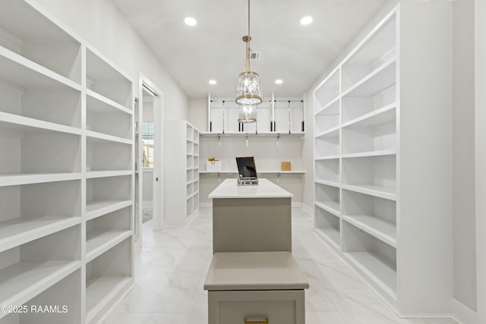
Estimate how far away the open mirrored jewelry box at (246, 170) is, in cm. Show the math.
Endpoints: (246, 156), (246, 185)
Real size ~ 33.1 cm
Apparent size = 185 - 156 = 29 px
Focal length ~ 240 px
Distance from the camera = focal length * real size / apparent size = 240 * 33.1 / 29 = 273.9 cm
